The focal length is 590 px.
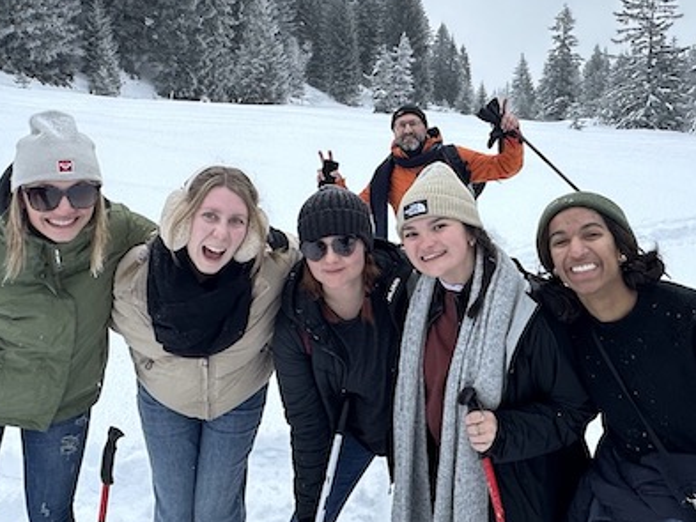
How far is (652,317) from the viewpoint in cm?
202

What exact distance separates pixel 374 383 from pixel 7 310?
1.52 metres

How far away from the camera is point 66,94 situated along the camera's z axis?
15.3 m

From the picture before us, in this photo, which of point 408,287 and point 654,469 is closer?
point 654,469

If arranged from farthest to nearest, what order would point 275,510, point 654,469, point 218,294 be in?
point 275,510 > point 218,294 > point 654,469

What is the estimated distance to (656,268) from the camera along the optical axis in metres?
2.06

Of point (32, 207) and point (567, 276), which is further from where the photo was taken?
point (32, 207)

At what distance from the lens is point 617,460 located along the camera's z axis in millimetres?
2154

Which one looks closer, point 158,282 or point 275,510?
point 158,282

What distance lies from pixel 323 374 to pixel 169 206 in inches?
36.8

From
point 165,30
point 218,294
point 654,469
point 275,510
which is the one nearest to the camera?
point 654,469

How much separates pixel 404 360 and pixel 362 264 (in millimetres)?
406

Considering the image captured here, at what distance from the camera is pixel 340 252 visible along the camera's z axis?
232 centimetres

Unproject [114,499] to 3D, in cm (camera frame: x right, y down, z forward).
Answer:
(-146, 146, 413)

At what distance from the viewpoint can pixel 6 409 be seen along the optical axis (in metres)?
2.61

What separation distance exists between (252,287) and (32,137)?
109cm

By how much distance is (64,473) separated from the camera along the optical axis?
2.81 metres

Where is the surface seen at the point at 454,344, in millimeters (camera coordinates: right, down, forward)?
(418, 294, 2319)

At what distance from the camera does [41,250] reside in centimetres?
252

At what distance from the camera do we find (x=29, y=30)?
73.2 ft

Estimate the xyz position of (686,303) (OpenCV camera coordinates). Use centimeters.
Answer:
(116, 13, 200)

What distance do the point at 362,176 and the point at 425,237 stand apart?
8.21 metres

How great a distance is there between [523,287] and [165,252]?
1411mm
